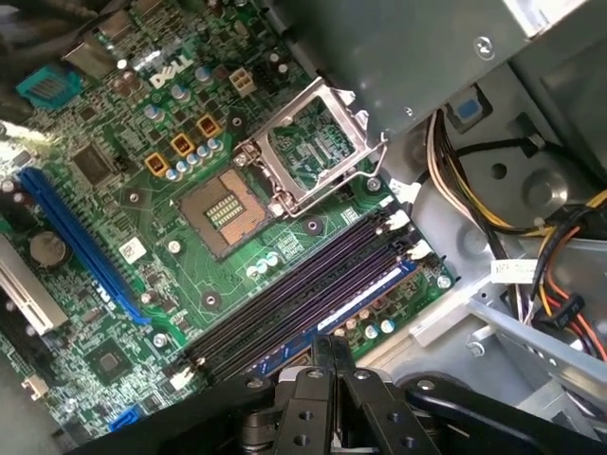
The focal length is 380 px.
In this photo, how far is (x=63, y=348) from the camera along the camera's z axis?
0.219 m

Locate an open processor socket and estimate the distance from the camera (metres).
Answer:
(223, 211), 0.219 metres

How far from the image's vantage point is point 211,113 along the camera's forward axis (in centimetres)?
21.6

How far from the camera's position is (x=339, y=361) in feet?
0.424

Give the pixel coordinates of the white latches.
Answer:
(396, 219)

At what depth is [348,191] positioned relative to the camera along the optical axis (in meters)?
0.211

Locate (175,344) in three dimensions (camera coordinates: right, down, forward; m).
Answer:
(-0.076, 0.067, 0.222)

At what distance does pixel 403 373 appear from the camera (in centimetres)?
24.1

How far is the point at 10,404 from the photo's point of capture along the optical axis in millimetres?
209

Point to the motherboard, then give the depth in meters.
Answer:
(122,284), 0.214 meters

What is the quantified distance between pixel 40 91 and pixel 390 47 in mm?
183

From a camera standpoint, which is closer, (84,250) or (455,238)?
(84,250)

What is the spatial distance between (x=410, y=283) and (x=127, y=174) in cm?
17.8

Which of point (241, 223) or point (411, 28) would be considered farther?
point (241, 223)

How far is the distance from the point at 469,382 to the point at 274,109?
0.689 feet

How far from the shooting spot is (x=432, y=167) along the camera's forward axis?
0.706 feet

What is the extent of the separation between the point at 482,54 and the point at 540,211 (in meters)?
0.178

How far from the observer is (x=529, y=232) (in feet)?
0.682

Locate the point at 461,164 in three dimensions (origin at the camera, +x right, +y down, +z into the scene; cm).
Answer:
(9.2, -3.9, 21.8)
